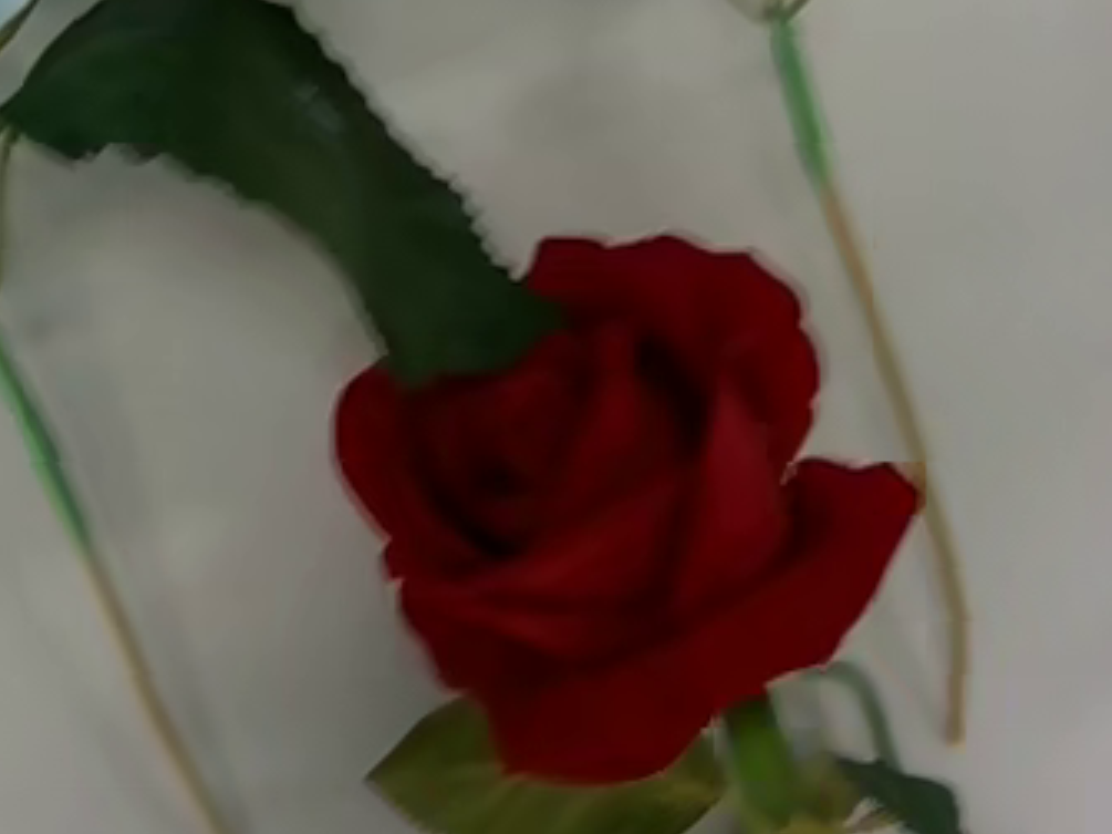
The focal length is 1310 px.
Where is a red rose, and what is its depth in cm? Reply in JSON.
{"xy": [625, 500], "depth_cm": 19.2}
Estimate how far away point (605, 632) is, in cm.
20.1
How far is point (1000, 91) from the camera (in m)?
0.282
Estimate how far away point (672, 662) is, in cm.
19.7
